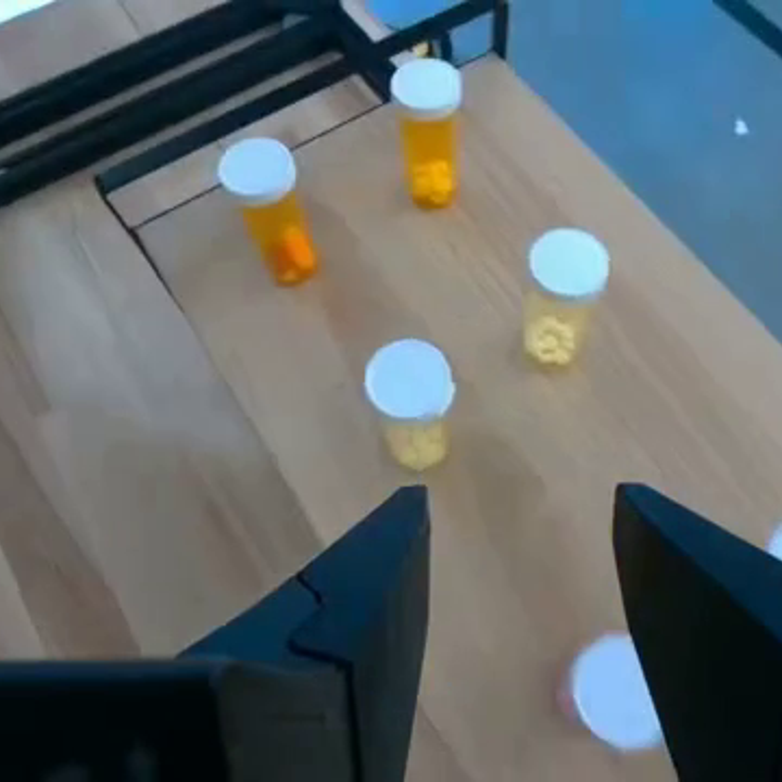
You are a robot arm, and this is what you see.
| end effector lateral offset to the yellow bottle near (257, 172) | left: 8.5 centimeters |
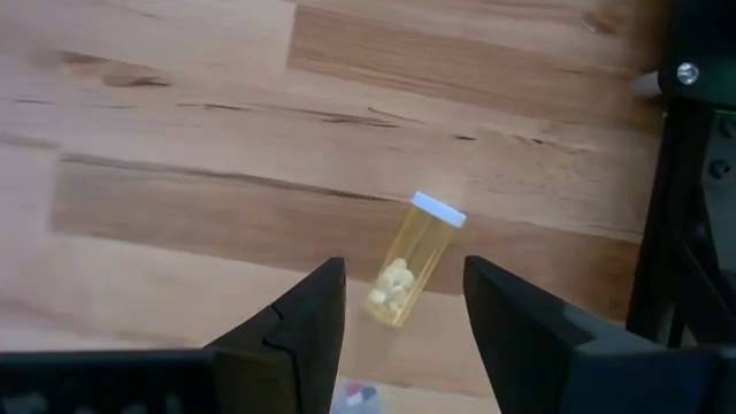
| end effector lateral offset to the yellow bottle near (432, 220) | right: 2.0 centimeters |
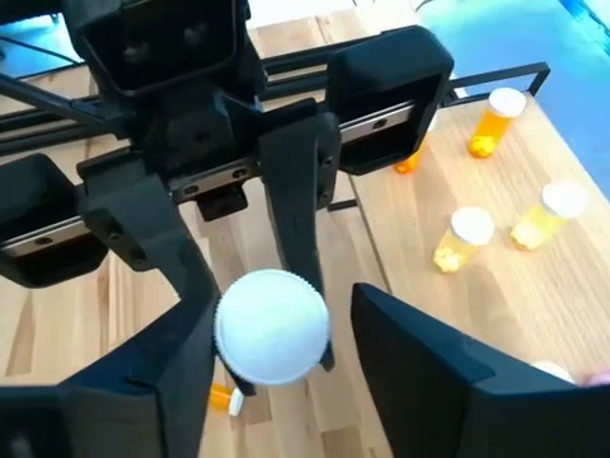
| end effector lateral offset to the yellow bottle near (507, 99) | right: 19.3 centimeters |
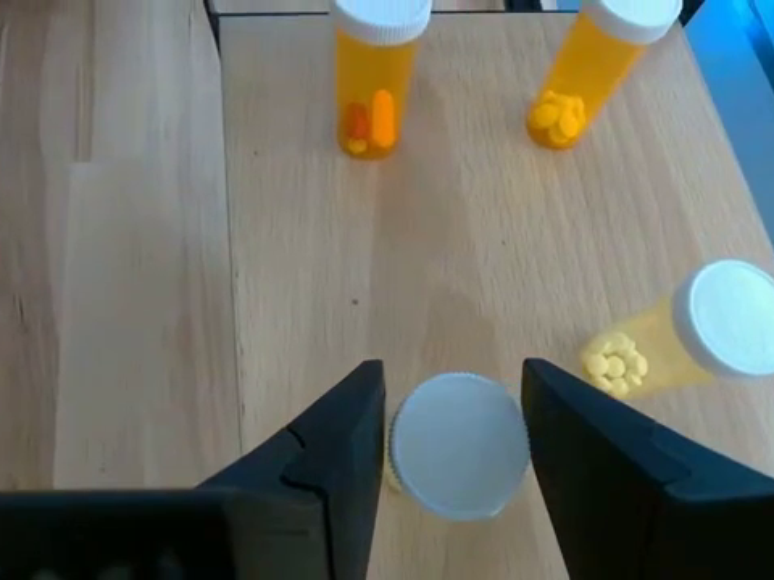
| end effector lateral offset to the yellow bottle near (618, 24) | right: 4.7 centimeters |
